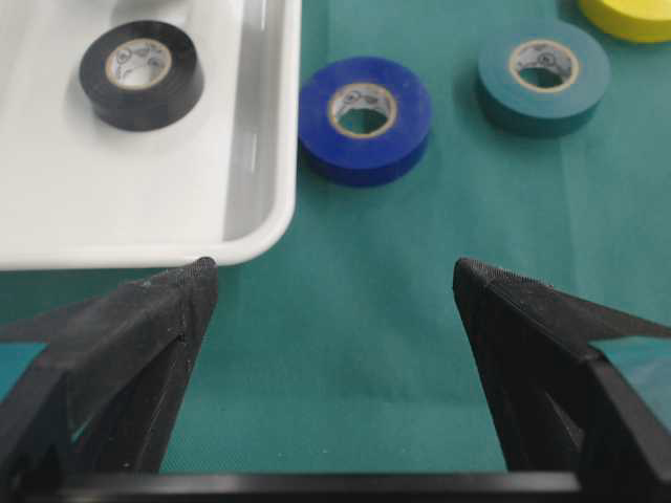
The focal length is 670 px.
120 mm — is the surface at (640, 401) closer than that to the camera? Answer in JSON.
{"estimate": true}
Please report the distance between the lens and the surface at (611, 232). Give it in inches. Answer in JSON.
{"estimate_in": 13.2}
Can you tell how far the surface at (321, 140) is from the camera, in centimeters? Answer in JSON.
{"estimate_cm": 35.0}
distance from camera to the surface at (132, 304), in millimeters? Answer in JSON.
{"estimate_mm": 121}
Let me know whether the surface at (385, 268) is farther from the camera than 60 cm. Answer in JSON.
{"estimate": false}
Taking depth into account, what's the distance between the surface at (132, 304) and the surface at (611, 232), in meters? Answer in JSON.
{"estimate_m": 0.280}
